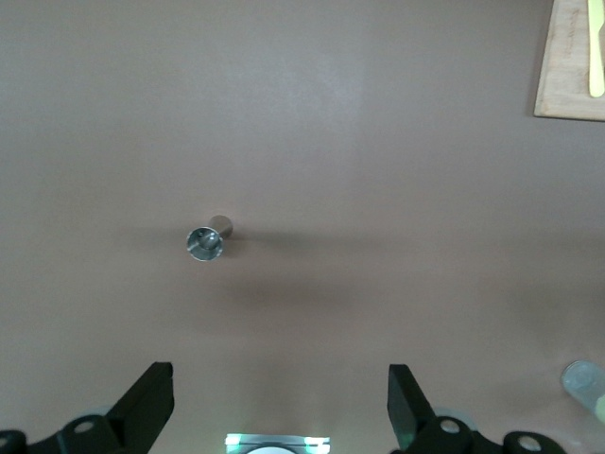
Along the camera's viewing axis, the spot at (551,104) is 56 cm out.
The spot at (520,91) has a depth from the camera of 57 cm.
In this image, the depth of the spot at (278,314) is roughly 65 cm.
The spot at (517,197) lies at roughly 61 cm from the camera.
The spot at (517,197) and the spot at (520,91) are 17 cm apart.
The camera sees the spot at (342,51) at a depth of 55 cm.
